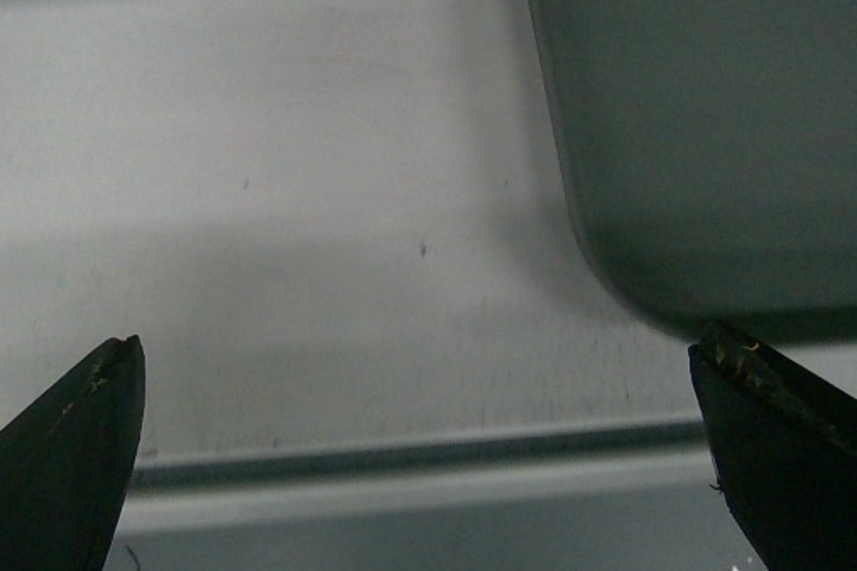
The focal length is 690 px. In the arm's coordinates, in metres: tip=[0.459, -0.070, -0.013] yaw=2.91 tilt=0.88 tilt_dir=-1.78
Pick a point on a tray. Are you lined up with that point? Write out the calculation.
Tray: pixel (709, 70)
Going straight down, the gripper lands at: (406, 382)
Gap right in the image ≈ 0.078 m
Gap up in the image ≈ 0.072 m
Image right, in the arm's axes = (cos(yaw), sin(yaw)) = (cos(2.91), sin(2.91)) = (-0.973, 0.230)
Image up, in the arm's axes = (-sin(yaw), cos(yaw)) = (-0.230, -0.973)
Move = gap right × image right + gap up × image up = 0.078 × (-0.973, 0.230) + 0.072 × (-0.230, -0.973) = (-0.092, -0.052) m
New position = tip + move = (0.459, -0.070) + (-0.092, -0.052) = (0.367, -0.122) m
Length of the move = √((-0.092)² + (-0.052)²) = 0.106 m
Lined up (within 0.02 m)? 0.106 ≥ 0.02, so no
